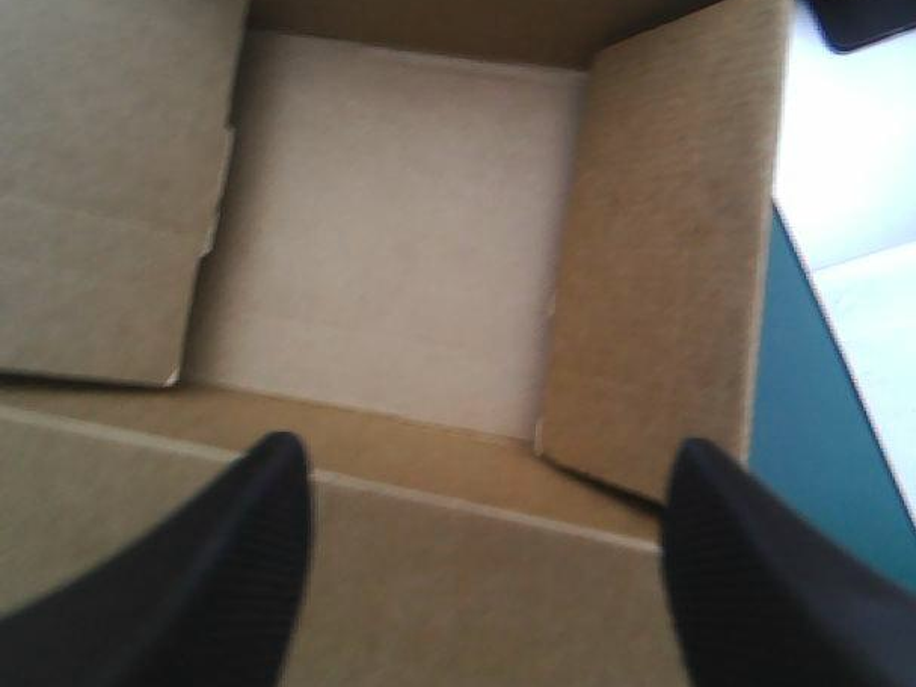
(1) Please find the distance between the tray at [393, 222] and the gripper's fingertips.
Solution: 24.1 cm
